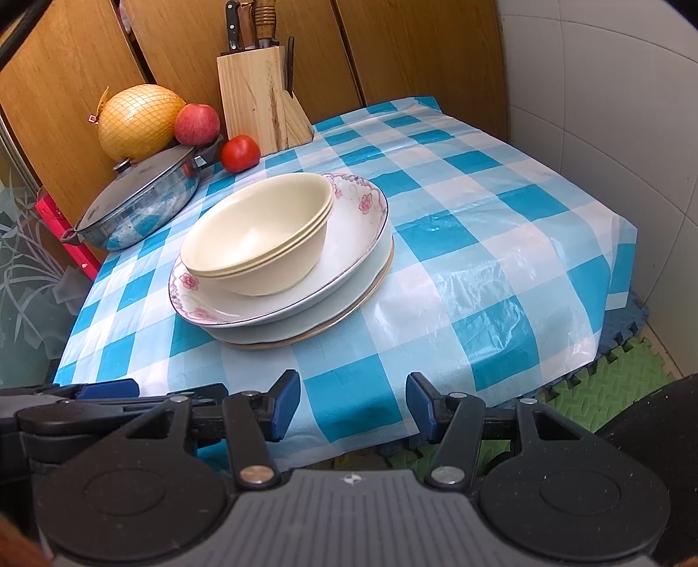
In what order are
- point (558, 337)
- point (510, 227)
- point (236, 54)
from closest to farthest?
point (558, 337)
point (510, 227)
point (236, 54)

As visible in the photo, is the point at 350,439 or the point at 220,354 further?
the point at 220,354

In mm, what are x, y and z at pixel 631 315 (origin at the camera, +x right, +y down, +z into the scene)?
(530, 25, 448)

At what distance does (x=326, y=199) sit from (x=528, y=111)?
700 mm

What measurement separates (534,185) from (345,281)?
242mm

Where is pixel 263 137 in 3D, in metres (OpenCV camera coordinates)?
(-0.160, -0.300, 0.521)

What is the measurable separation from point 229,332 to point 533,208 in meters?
0.28

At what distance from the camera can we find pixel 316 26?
17.97 inches

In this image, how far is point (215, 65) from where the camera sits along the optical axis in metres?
0.46

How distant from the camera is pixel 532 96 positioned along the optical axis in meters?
0.55

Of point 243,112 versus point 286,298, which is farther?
point 243,112

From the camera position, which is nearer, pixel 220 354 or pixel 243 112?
pixel 220 354

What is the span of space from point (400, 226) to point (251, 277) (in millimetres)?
151

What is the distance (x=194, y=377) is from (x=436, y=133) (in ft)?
1.49

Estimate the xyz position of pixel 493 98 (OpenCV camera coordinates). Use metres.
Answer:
(0.346, -0.502, 0.628)

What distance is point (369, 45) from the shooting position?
50.0cm

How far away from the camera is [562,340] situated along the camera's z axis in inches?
8.38

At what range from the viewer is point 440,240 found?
10.37 inches

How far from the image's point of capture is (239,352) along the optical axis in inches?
9.31

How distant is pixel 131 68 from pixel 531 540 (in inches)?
30.58

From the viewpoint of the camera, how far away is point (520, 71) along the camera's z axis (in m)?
0.54

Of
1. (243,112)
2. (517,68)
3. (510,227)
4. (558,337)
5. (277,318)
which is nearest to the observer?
(277,318)

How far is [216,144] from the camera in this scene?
18.55 inches
